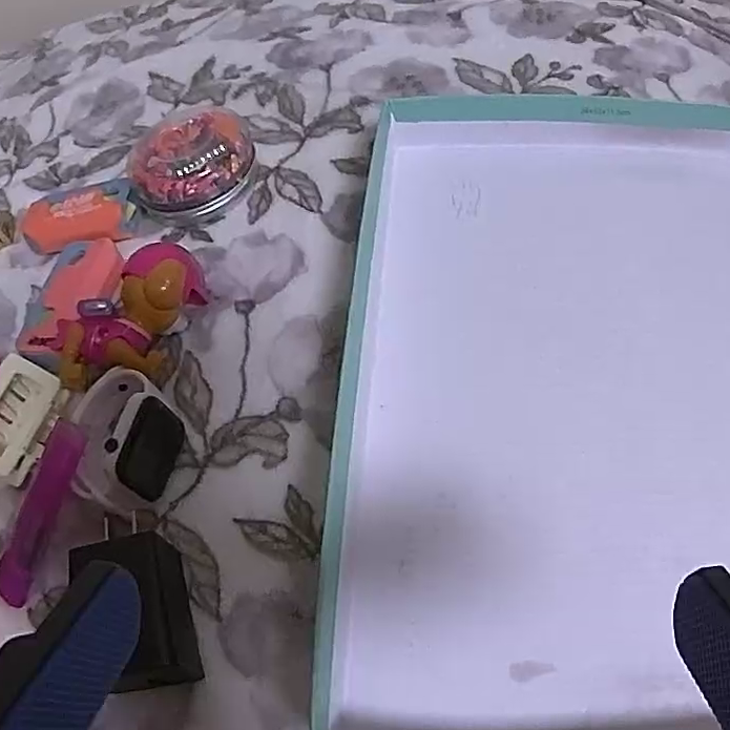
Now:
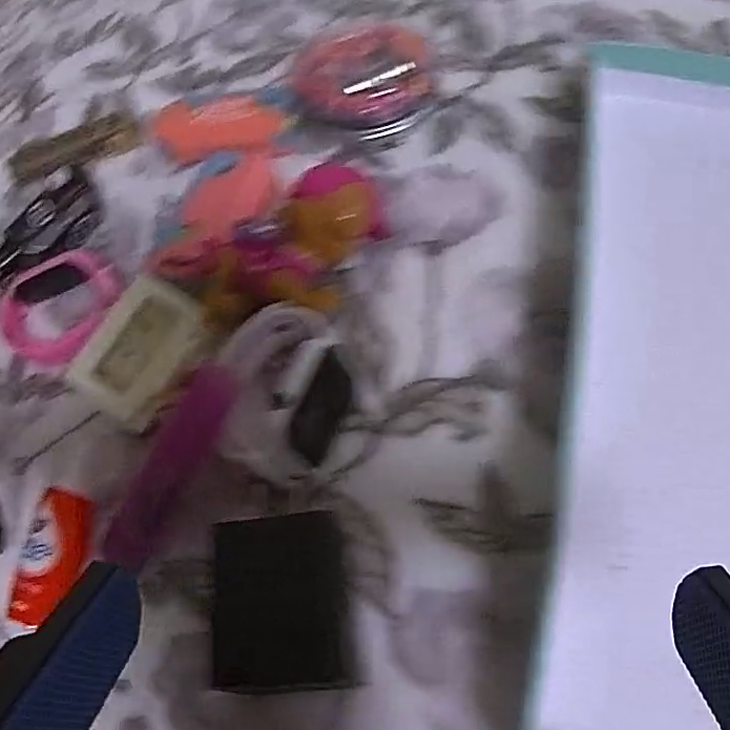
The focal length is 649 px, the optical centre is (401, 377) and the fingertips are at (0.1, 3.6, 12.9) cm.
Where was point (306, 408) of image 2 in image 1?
[131, 450]
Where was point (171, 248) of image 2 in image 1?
[36, 329]
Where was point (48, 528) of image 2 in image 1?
out of view
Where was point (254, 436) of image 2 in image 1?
[96, 478]
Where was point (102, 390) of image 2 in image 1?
out of view
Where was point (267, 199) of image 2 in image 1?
[110, 279]
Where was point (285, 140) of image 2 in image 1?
[128, 225]
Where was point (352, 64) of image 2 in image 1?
[180, 151]
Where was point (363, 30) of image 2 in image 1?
[190, 119]
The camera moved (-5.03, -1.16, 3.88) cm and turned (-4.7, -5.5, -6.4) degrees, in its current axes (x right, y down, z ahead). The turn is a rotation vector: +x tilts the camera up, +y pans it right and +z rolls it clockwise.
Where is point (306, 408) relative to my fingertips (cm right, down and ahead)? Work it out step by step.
Same point in image 1: (131, 450)
Lens distortion: too large to triangulate
Depth by eye ≈ 20.1 cm
Right of the camera = (x - centre x) × depth / focal length = (306 - 401) × 20.1 / 649 = -2.9 cm
Down from the camera = (y - centre y) × depth / focal length = (408 - 377) × 20.1 / 649 = 1.0 cm
From the fingertips = (right, down, depth) - fingertips = (-2.9, 1.0, 20.1) - (0.1, 3.6, 12.9) = (-3.0, -2.6, 7.2) cm
Would the fingertips close on that exact spot? no
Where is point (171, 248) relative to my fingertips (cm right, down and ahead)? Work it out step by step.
Same point in image 1: (36, 329)
Lens distortion: too large to triangulate
Depth by eye ≈ 24.9 cm
Right of the camera ≈ -9.3 cm
Down from the camera ≈ -5.3 cm
From the fingertips = (right, down, depth) - fingertips = (-9.3, -5.3, 24.9) - (0.1, 3.6, 12.9) = (-9.4, -8.9, 12.0) cm
Would the fingertips close on that exact spot? no
